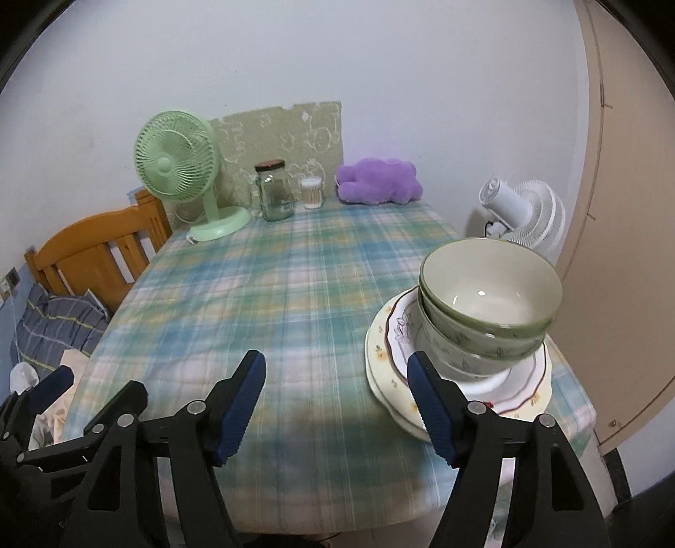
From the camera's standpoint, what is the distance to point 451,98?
54.7cm

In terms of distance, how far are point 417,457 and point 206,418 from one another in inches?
7.83

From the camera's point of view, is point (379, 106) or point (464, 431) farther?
point (379, 106)

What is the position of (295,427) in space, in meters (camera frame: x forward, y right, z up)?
(0.221, -0.038, -0.133)

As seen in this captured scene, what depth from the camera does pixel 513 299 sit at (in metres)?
0.198

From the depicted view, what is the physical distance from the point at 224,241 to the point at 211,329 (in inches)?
10.80

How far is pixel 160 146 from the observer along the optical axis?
0.368 m

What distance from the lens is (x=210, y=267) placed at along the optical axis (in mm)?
459

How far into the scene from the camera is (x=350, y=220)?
0.569 metres

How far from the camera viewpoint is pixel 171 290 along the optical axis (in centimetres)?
40.6

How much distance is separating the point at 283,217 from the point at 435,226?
0.352 meters

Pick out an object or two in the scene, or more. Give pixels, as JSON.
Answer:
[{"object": "beige door", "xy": [625, 211]}]

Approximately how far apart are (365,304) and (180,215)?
0.655 meters

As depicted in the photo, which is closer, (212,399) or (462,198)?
(212,399)

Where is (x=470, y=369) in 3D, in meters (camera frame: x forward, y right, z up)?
(0.175, 0.104, -0.063)

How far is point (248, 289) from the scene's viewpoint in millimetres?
393

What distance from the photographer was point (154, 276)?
44.9 centimetres

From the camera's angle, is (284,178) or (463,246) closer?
(463,246)
